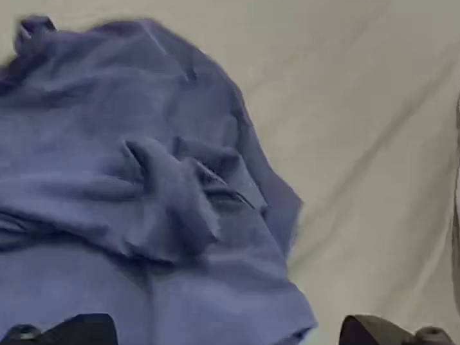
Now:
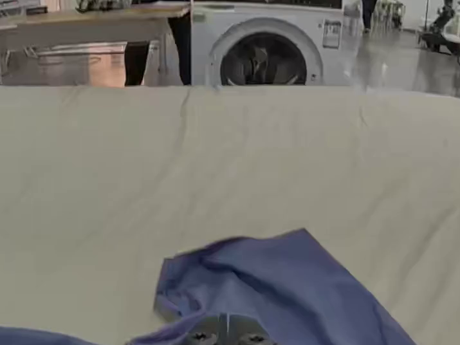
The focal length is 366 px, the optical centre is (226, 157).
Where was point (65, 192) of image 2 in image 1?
out of view
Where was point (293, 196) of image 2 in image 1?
hidden
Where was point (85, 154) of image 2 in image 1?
out of view
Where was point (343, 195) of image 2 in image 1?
[202, 23]
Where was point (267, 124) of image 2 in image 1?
out of view
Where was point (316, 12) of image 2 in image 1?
out of view
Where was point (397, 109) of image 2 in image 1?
out of view
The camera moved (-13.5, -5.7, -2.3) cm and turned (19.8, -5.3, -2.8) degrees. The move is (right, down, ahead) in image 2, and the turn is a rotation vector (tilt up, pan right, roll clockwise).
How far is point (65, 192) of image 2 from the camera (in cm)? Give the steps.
In image 1: out of view, so can't triangulate
Estimated depth ≈ 45.1 cm
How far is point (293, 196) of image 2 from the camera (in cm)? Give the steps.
In image 1: hidden, so can't triangulate
Estimated depth ≈ 45.1 cm
